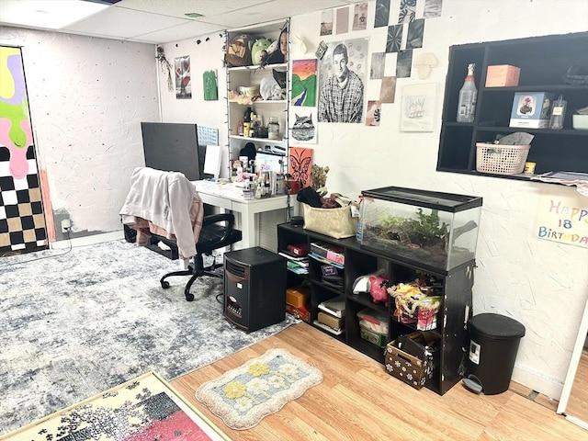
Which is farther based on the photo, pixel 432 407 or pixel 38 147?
pixel 38 147

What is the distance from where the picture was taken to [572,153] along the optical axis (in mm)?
2082

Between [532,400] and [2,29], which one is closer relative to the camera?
[532,400]

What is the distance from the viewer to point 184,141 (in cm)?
392

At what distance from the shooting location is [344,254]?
101 inches

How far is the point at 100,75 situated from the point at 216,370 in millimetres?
3436

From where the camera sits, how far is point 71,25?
11.8 feet

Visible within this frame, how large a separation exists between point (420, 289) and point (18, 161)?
3922mm

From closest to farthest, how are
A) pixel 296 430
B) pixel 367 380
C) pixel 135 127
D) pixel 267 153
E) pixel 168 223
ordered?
pixel 296 430
pixel 367 380
pixel 168 223
pixel 267 153
pixel 135 127

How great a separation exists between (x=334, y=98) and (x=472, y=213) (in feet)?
4.23

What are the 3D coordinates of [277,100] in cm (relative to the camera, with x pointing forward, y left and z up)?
(337, 13, 98)

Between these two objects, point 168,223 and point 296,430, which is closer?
point 296,430

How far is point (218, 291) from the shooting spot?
3369 mm

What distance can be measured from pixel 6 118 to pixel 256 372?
3457 millimetres

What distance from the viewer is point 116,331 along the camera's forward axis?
9.01ft

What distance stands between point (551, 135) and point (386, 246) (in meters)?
1.03

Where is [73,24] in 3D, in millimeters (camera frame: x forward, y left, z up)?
(3549, 1898, 1685)

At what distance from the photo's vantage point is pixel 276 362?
2408 millimetres

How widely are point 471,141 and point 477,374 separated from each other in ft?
4.21

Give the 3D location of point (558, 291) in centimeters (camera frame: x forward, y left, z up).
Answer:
(210, -135, -36)

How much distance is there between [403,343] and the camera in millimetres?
2273

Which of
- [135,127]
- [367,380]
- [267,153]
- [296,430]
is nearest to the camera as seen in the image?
[296,430]

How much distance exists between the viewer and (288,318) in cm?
296
